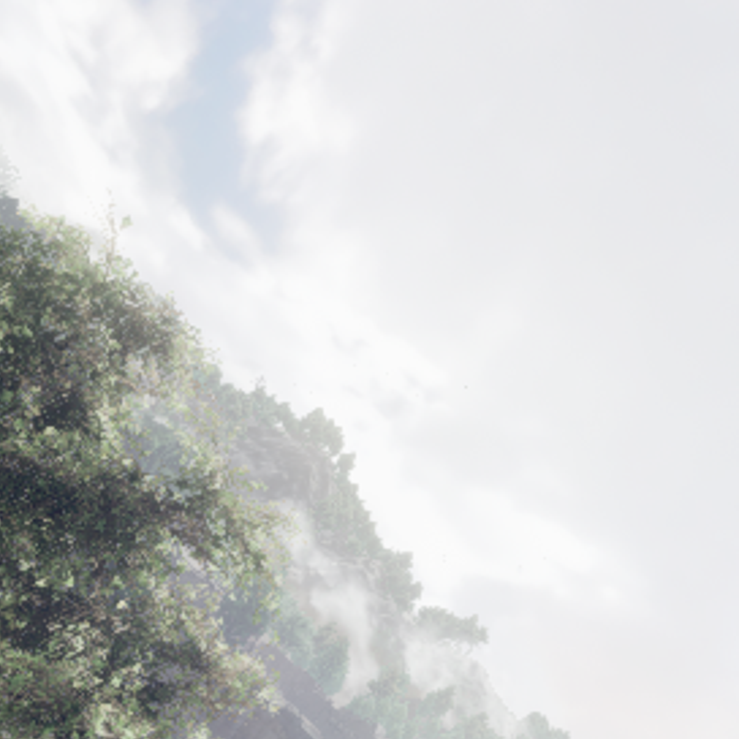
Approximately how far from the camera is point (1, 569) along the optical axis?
8.20 m

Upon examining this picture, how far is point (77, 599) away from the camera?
911cm

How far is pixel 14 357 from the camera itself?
24.2 ft

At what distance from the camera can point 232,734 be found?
43.2 meters

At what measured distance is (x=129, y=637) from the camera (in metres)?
8.82
